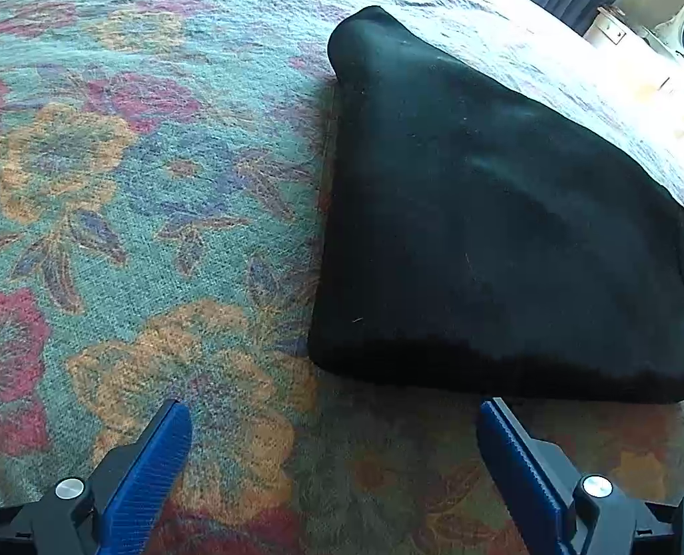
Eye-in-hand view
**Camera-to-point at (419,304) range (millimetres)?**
124

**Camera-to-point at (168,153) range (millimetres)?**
160

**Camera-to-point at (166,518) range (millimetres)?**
92

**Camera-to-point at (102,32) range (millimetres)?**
195

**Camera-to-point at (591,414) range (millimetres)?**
176

